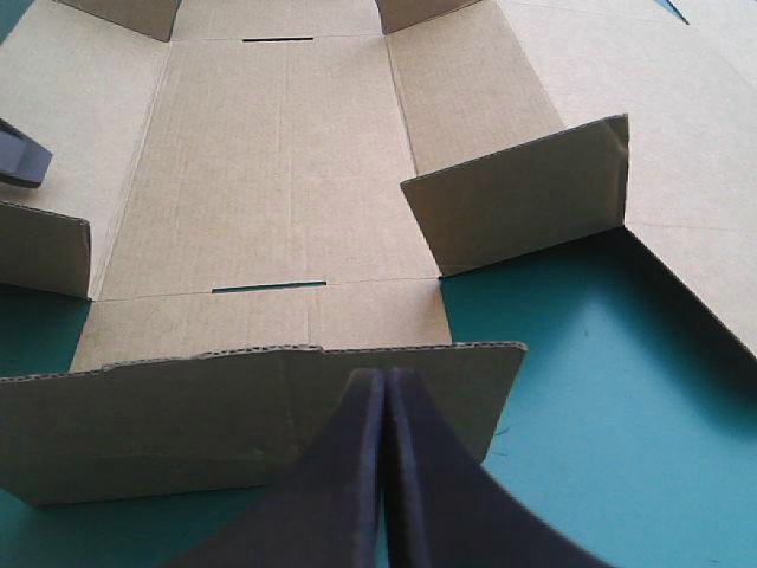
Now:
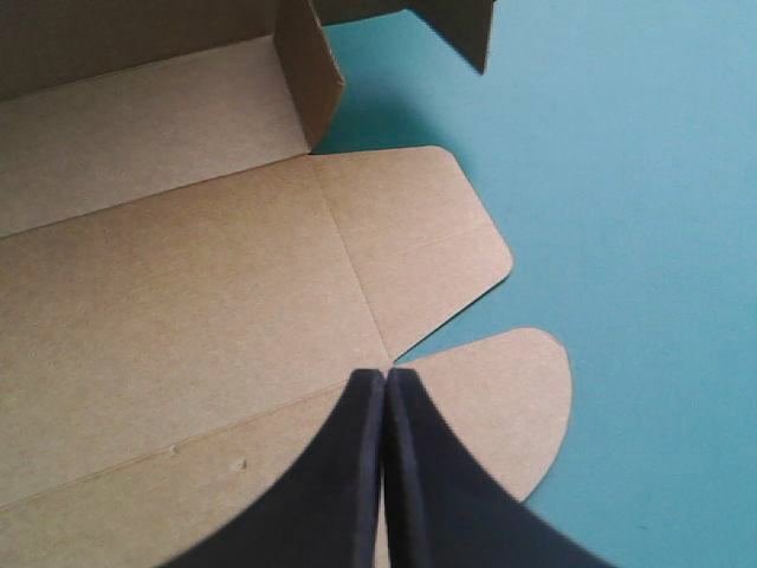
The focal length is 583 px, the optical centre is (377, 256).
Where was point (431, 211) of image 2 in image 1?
hidden
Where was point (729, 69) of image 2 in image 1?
out of view
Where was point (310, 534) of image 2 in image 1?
on the gripper
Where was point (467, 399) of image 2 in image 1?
hidden
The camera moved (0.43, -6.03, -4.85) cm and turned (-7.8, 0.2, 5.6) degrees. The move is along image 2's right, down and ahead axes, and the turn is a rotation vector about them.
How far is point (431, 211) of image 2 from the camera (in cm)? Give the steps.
In image 1: hidden, so can't triangulate
Estimated depth ≈ 39.6 cm
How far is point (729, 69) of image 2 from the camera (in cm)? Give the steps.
In image 1: out of view, so can't triangulate
Estimated depth ≈ 45.9 cm
